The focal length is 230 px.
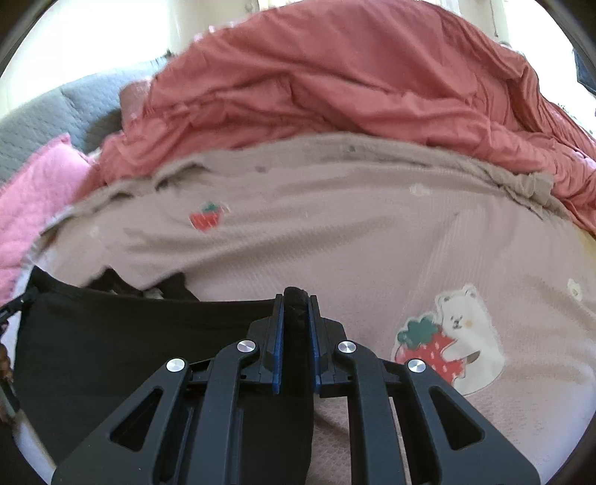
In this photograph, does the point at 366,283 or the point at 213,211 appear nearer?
the point at 366,283

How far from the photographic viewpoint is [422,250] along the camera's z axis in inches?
7.62

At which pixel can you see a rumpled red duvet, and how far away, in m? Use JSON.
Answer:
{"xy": [335, 82], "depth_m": 0.323}

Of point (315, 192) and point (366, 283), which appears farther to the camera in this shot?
point (315, 192)

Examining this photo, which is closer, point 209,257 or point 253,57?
point 209,257

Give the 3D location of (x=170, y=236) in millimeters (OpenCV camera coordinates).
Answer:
(-163, -12, 264)

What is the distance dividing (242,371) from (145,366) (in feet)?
0.47

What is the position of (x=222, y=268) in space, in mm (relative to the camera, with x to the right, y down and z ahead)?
(-72, 23, 215)

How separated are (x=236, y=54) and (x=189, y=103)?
15.1 centimetres

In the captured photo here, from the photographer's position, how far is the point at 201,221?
0.892 ft

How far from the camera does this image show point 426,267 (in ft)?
0.58

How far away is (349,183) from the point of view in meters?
0.28

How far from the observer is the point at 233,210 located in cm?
28.2

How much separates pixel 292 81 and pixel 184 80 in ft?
0.82

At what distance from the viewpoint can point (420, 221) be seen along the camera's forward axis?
0.23m

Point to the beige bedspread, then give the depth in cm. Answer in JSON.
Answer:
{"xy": [372, 231], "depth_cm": 22.6}

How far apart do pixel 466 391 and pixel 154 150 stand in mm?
609

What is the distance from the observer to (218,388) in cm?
5.2

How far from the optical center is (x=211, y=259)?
221 mm
